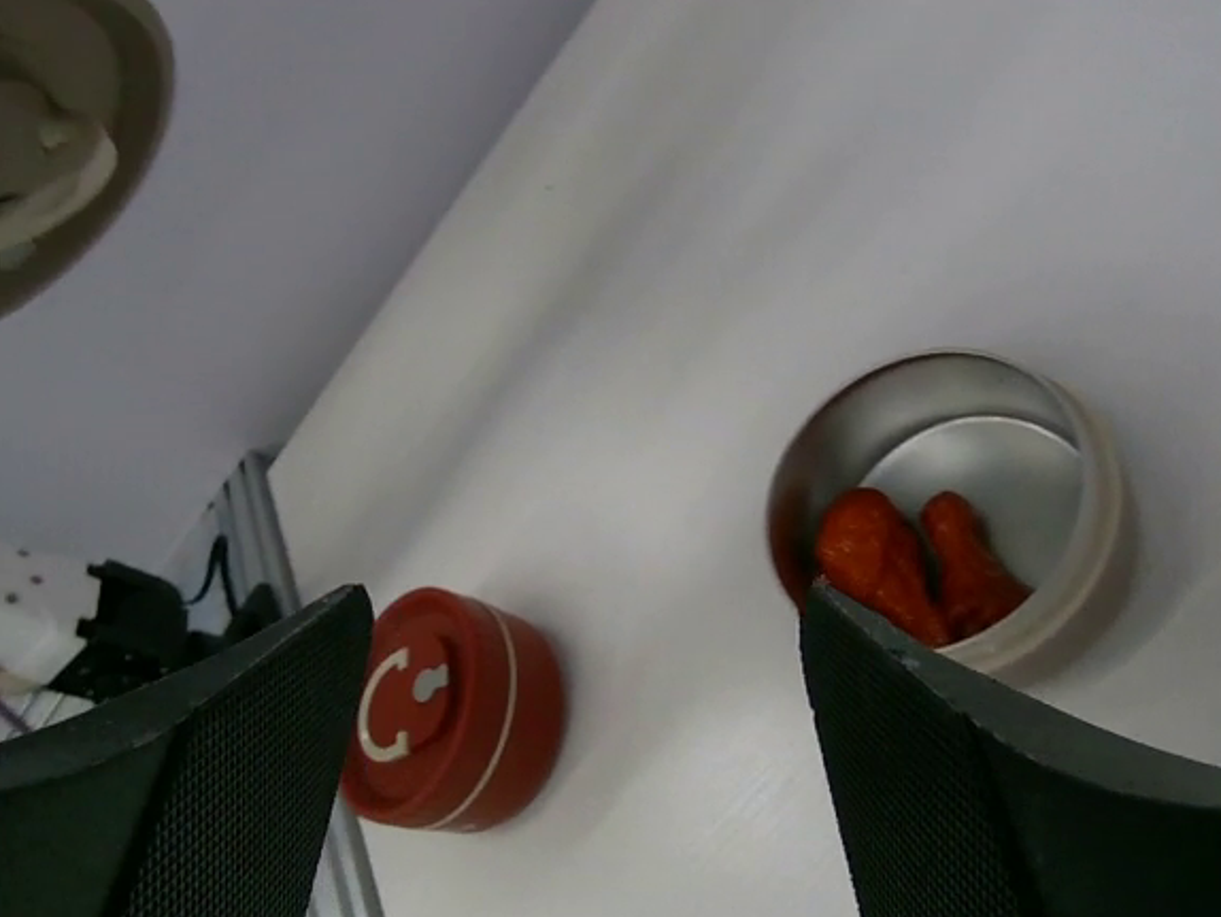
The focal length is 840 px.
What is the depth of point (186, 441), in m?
0.820
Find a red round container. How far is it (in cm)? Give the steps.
Pixel: (454, 749)
Edge pixels: (436, 828), (484, 605)
Size in pixels = √((484 - 436)² + (828 - 605)²) = 228 px
Real size ≈ 10.4 cm
Distance from the camera = focal length × real size / size in pixels = 840 × 10.4 / 228 = 38.3 cm
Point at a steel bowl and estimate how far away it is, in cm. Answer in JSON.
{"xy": [968, 424], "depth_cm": 31.3}
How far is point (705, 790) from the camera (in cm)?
34.6
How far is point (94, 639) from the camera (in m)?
0.506
